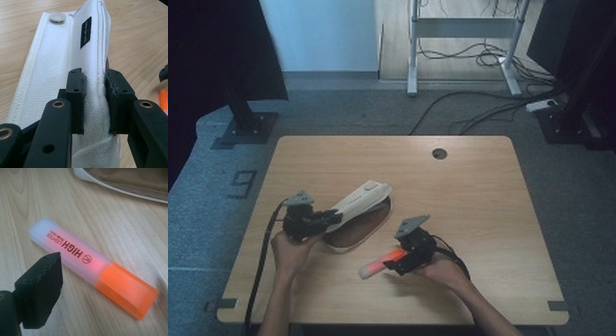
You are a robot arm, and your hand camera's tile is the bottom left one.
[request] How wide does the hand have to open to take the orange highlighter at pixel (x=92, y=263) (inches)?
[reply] 1.0 in
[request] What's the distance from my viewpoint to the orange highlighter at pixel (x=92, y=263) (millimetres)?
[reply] 117 mm
